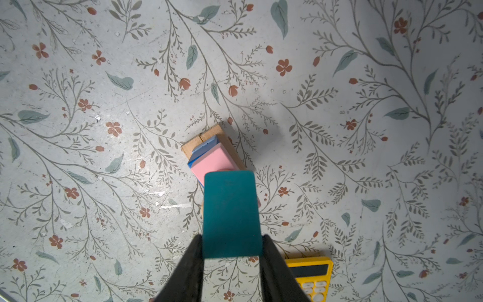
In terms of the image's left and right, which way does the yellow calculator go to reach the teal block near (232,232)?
Left
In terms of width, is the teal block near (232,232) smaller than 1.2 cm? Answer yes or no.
No
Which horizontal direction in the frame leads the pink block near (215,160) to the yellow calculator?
Right
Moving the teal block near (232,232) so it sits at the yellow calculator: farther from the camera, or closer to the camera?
Farther
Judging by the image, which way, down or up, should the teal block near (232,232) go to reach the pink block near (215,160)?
Up
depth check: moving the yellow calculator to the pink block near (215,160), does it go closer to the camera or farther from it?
Closer
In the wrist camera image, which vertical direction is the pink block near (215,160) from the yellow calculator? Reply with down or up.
Up
